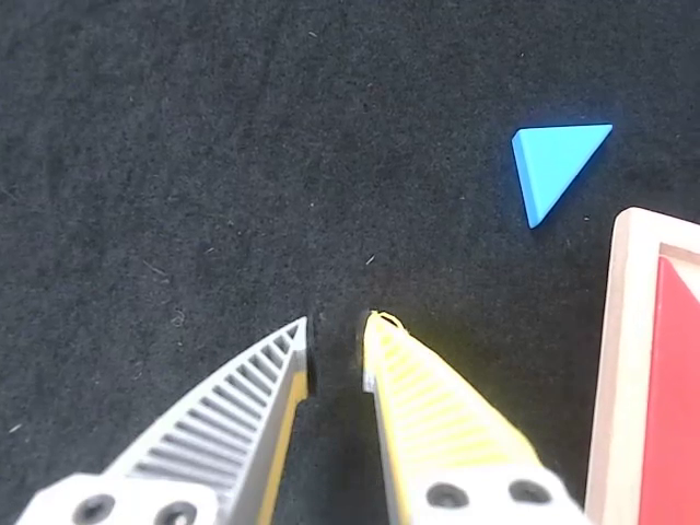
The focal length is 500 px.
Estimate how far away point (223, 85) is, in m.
0.180
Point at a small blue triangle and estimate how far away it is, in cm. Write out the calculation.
Position in the image: (550, 153)
Opposite edges: (515, 134), (573, 178)
Span in the image = √((573 - 515)² + (178 - 134)²) = 73 px
Physical span ≈ 2.4 cm
Depth = focal length × physical span / span in the image = 500 × 2.4 / 73 = 16.4 cm
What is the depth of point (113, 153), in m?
0.171
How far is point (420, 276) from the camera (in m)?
0.162
